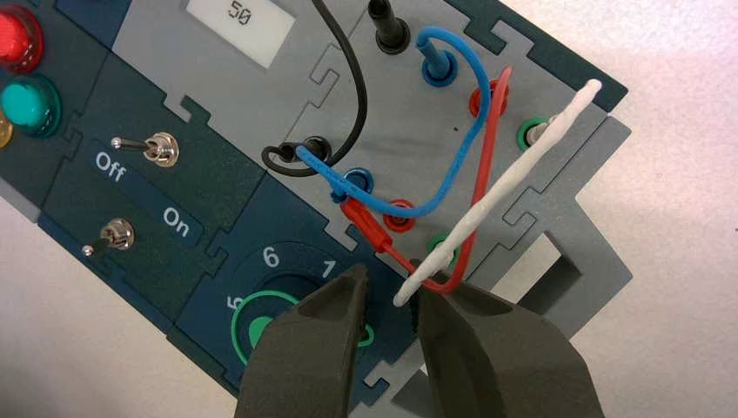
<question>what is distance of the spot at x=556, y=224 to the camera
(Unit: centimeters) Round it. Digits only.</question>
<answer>15</answer>
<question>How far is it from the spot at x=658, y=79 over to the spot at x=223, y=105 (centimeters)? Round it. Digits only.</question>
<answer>24</answer>
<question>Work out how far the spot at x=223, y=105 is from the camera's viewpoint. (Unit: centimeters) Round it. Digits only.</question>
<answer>18</answer>
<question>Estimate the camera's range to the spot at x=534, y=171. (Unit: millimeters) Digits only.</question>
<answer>151</answer>
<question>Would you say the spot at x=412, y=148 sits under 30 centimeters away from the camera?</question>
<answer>yes</answer>
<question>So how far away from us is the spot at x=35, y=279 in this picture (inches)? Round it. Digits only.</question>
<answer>14</answer>
